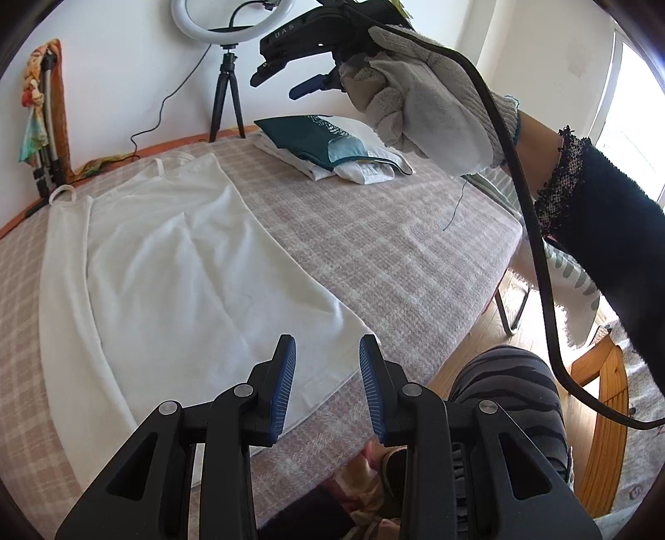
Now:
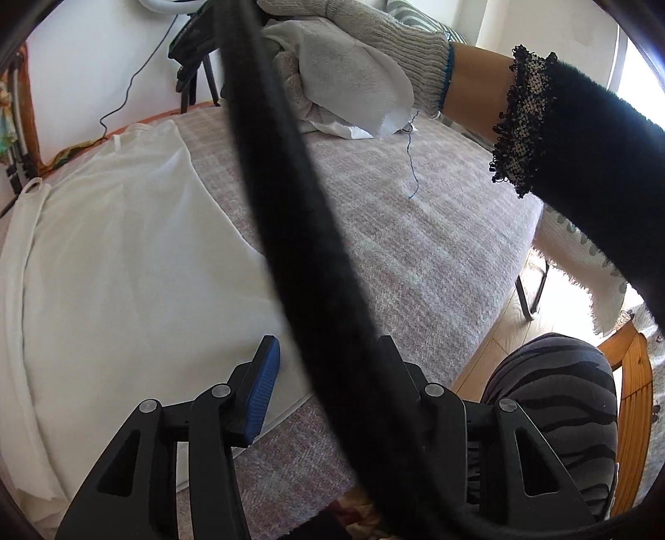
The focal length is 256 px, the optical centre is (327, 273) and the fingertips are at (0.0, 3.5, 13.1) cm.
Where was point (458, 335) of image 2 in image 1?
[442, 337]
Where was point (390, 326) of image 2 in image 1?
[400, 330]
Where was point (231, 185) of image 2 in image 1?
[279, 224]
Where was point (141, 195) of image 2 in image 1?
[205, 225]
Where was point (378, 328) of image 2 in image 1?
[393, 332]
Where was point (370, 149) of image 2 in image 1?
[379, 194]
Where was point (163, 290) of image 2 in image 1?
[250, 305]
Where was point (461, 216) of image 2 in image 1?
[448, 253]
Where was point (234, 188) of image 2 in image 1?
[283, 227]
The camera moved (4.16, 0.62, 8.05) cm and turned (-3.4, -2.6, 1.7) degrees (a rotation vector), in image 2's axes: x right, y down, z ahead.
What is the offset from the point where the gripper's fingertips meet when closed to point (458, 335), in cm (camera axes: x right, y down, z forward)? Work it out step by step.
In image 1: (442, 337)
Lens distortion: too large to triangulate
Depth ≈ 13.8 cm
Right of the camera ≈ 8.0 cm
Down from the camera ≈ 3.7 cm
From the fingertips = (right, down, depth) - fingertips = (8.0, 3.7, 13.8) - (0.0, 3.5, 13.1) = (8.0, 0.2, 0.7) cm
If I closed now, would that point be between the fingertips? no
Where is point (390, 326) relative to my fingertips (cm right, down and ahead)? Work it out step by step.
In image 1: (400, 330)
Lens distortion: too large to triangulate
Depth ≈ 13.6 cm
Right of the camera ≈ 3.5 cm
Down from the camera ≈ 2.9 cm
From the fingertips = (right, down, depth) - fingertips = (3.5, 2.9, 13.6) - (0.0, 3.5, 13.1) = (3.5, -0.6, 0.5) cm
If I closed now, would that point be between the fingertips? maybe
